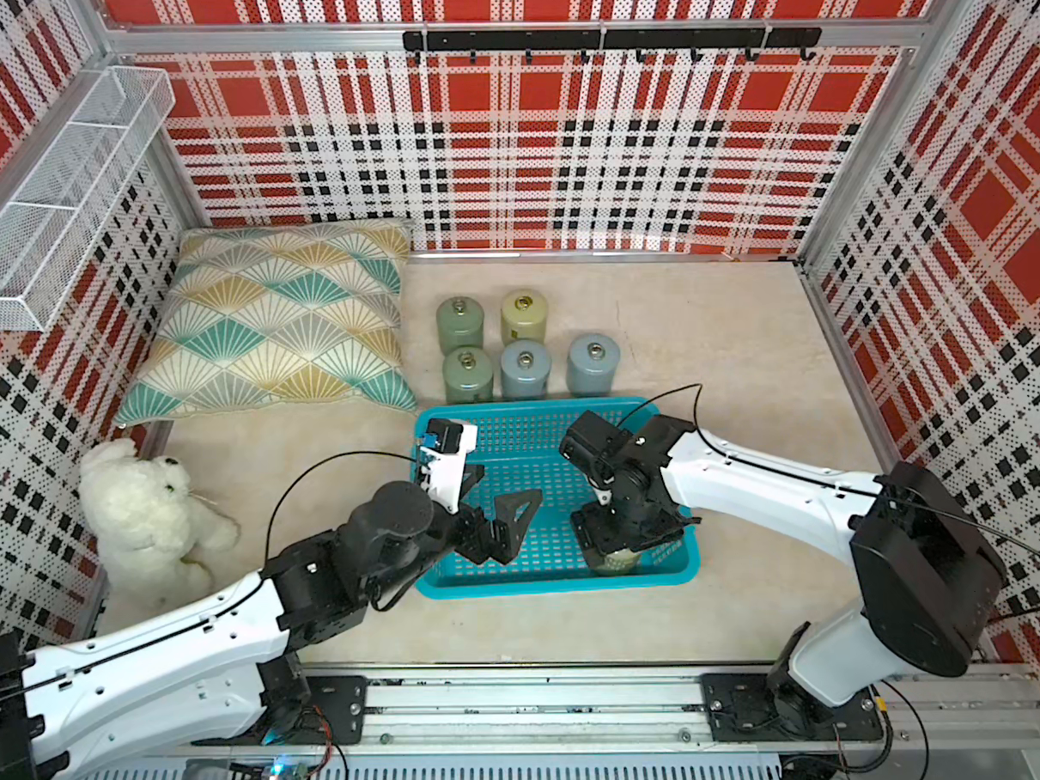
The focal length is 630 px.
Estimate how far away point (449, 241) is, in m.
1.279
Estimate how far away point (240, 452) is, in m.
1.000
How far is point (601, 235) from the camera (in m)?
1.276
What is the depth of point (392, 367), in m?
0.939
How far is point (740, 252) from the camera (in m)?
1.271
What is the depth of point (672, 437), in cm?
62.1
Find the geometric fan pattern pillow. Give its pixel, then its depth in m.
(297, 314), 0.936 m
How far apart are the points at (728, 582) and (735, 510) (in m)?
0.345
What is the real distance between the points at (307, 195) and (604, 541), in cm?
81.7
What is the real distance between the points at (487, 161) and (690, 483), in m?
0.731
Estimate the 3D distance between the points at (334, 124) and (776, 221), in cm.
84.3
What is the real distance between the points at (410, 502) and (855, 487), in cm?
36.5
